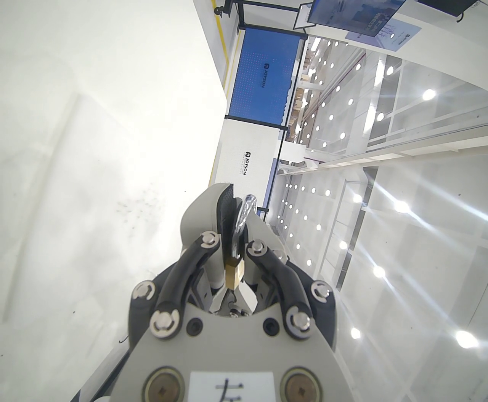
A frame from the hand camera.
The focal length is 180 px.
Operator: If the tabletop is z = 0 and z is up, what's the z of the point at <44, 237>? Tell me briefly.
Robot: It's 0.0 inches up.
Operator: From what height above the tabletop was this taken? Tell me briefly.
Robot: It's 6.1 inches up.
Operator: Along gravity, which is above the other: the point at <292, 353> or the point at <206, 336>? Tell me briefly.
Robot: The point at <292, 353> is higher.
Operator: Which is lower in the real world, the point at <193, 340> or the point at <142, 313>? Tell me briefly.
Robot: The point at <142, 313> is lower.
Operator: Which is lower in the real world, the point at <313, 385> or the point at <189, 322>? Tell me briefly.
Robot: It's the point at <189, 322>.
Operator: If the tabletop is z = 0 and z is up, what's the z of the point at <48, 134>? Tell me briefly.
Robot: Its height is 0.0 inches.
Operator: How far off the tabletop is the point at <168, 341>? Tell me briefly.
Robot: It's 5.6 inches up.
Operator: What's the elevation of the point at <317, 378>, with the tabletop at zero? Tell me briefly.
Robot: It's 7.4 inches up.
